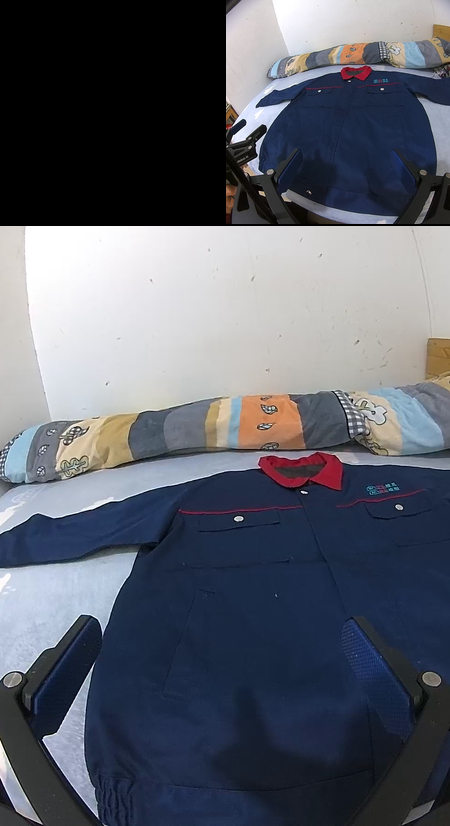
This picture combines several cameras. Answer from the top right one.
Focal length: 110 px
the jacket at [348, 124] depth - 30.2cm
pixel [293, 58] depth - 90.1cm
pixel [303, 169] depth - 22.9cm
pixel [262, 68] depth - 94.2cm
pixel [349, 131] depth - 28.2cm
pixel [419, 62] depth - 44.4cm
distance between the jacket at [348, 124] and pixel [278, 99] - 48.2cm
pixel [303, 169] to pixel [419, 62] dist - 75.8cm
